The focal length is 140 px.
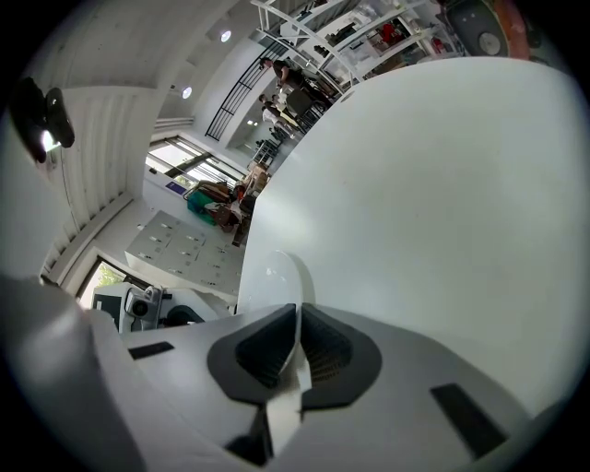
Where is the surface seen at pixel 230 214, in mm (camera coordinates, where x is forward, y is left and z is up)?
(2794, 1458, 469)

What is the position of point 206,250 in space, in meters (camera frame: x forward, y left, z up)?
(1.979, 1.466, -0.227)

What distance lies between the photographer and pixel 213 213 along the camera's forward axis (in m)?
2.670

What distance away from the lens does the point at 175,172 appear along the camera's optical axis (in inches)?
124.63

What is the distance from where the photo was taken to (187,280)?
151.4cm

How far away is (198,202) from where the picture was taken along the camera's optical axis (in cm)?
253.3

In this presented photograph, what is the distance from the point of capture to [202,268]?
1.766 m

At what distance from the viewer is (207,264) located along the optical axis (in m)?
1.871

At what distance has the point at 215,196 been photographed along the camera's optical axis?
9.044 ft

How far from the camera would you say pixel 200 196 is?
254.1 centimetres

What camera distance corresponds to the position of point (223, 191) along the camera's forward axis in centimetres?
305.2

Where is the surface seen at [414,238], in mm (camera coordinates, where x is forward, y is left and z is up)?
(95, -96, -2)
